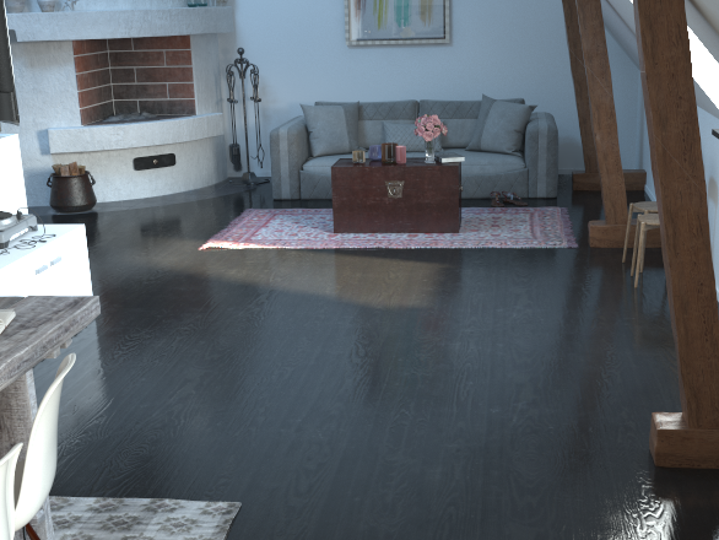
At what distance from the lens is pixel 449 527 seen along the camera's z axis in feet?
11.4

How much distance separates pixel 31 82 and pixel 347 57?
2852mm

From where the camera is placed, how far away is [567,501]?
3.62 meters

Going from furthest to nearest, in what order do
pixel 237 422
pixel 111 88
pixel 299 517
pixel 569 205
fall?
pixel 111 88, pixel 569 205, pixel 237 422, pixel 299 517

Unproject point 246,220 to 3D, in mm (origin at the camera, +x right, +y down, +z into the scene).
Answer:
(-886, -385, 8594)

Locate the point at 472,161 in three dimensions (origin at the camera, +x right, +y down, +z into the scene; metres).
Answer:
(0.96, -0.91, 9.19)

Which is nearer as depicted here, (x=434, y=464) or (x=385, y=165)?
(x=434, y=464)

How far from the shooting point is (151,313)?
6.08m

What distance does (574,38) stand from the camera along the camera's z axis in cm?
914

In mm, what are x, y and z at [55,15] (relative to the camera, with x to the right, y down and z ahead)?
(-2469, -2065, 9104)

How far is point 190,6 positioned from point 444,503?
7098 mm

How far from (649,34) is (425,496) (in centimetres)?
170

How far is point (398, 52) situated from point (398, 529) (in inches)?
290

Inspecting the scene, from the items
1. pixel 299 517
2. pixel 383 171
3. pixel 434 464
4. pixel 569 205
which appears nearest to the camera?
pixel 299 517

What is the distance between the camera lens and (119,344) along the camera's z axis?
18.2 ft

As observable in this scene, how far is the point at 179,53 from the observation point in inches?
393

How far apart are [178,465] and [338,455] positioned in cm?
59

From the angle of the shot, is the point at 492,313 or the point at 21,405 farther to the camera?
the point at 492,313

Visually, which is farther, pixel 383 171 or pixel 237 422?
pixel 383 171

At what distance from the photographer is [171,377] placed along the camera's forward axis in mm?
5019

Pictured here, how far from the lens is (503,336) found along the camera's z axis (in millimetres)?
5438

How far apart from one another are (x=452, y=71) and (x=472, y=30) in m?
0.42

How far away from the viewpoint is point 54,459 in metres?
2.76
